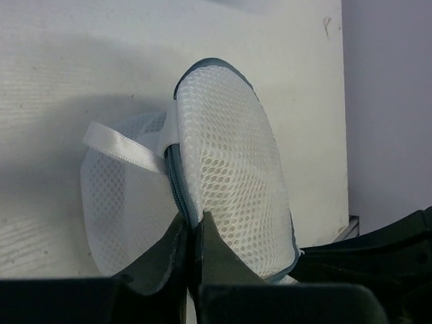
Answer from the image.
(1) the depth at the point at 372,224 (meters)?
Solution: 0.721 m
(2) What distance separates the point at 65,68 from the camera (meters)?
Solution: 0.215 m
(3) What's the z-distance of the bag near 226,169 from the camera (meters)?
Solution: 0.163 m
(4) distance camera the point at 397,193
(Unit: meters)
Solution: 0.673 m
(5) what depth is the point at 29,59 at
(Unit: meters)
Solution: 0.197 m
